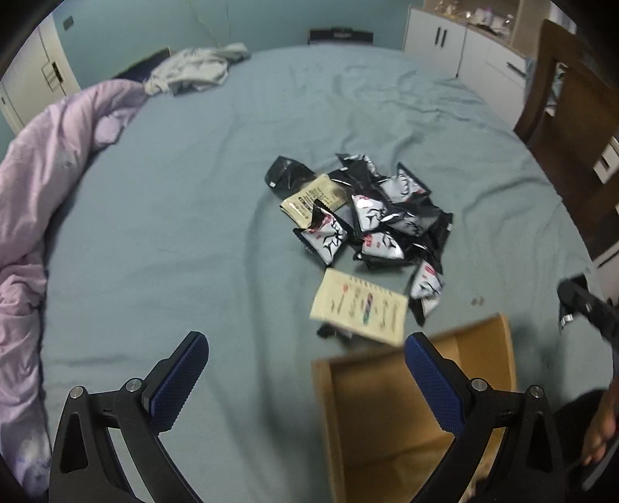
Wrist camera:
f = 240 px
A straight line from point (279, 290) to the cardboard box at (387, 418) would be 172 millimetres long.
From where the picture was taken, the cardboard box at (387, 418) is about 191 millimetres away.
Comparing point (279, 290) with point (260, 151), the object at greater depth is point (260, 151).
